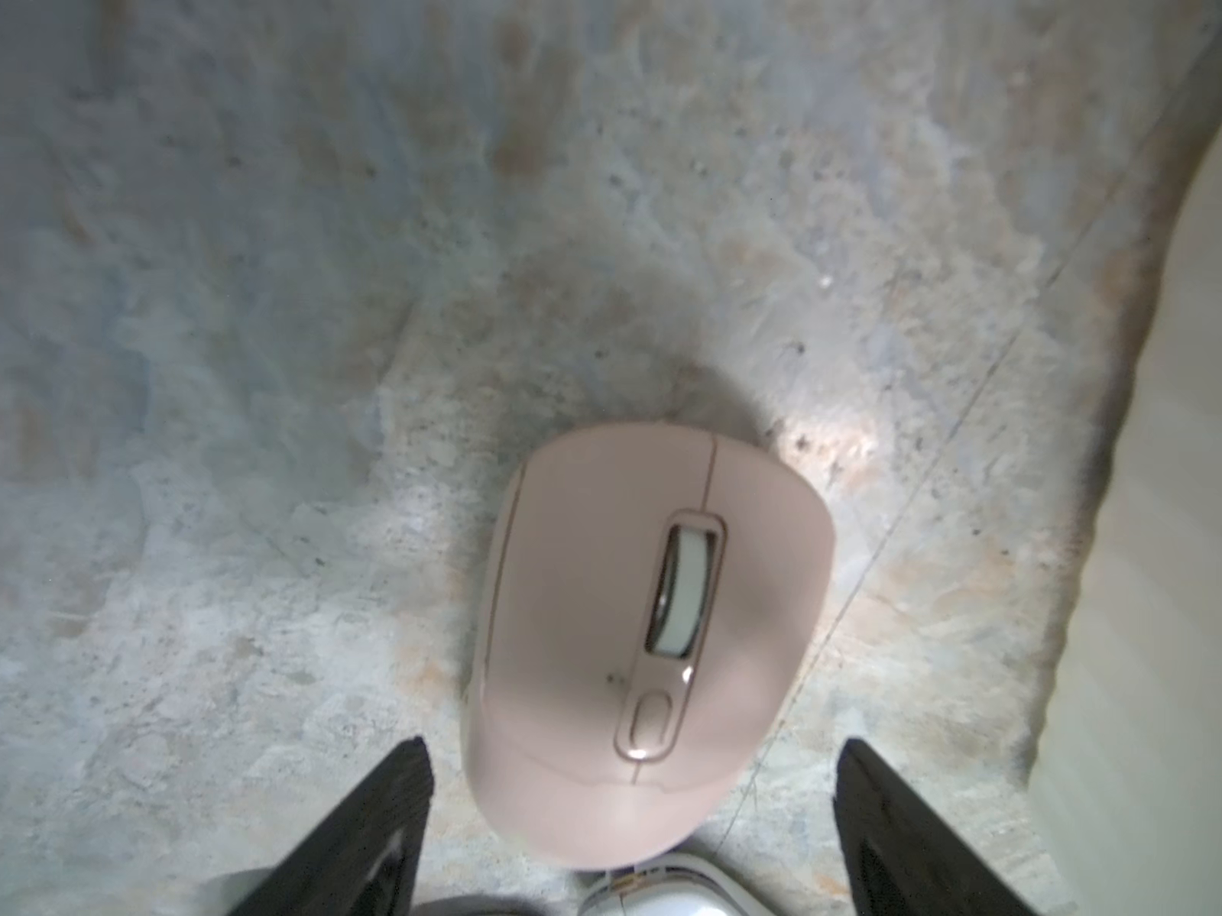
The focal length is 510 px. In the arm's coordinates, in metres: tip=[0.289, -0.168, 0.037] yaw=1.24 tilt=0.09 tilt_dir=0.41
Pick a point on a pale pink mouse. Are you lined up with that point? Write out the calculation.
Pale pink mouse: at (644, 642)
Going straight down, the gripper lands at: (623, 630)
Offset right in the image: about 0.002 m
Offset up in the image: about 0.025 m (measured parallel to the ground, though from here the point appears below the landing spot)
Image right, in the arm's axes = (cos(yaw), sin(yaw)) = (cos(1.24), sin(1.24)) = (0.325, 0.946)
Image up, in the arm's axes = (-sin(yaw), cos(yaw)) = (-0.946, 0.325)
Move = offset right * image right + offset up * image up = 0.002 * (0.325, 0.946) + 0.025 * (-0.946, 0.325) = (-0.023, 0.010) m
New position = tip + move = (0.289, -0.168) + (-0.023, 0.010) = (0.266, -0.158) m
Length of the move = sqrt((-0.023)^2 + 0.010^2) = 0.025 m
Lined up (within 0.02 m)? 0.025 >= 0.02, so no
